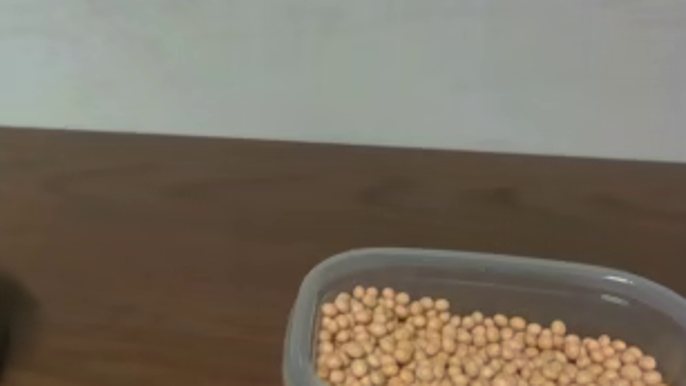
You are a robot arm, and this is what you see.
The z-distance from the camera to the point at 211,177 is 55.2 cm.
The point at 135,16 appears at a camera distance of 57.3 cm.
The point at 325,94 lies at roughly 59.7 cm from the camera.
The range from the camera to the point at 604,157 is 61.3 cm.
